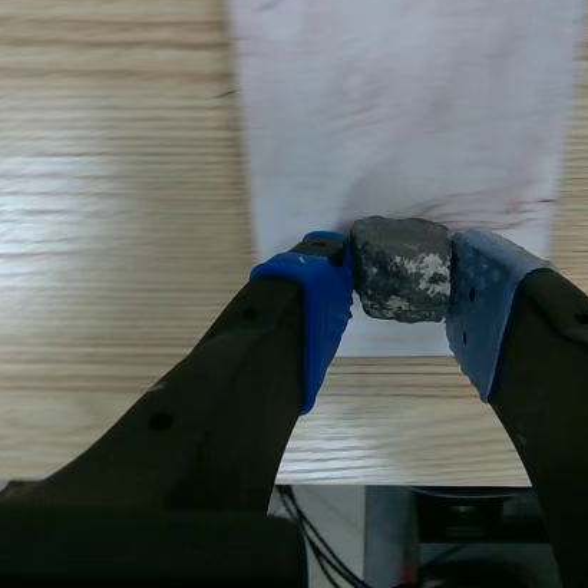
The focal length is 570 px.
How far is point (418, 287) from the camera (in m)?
0.130
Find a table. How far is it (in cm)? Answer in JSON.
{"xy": [56, 115], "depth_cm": 11.8}
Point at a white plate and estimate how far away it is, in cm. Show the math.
Position in the image: (408, 72)
Edge pixels: (240, 78), (574, 78)
Size in pixels = 574 - 240 = 334 px
Physical size ≈ 6.2 cm
Depth = focal length · physical size / size in pixels = 570 · 6.2 / 334 = 10.6 cm
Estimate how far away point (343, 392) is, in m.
0.153
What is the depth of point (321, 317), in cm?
11.9
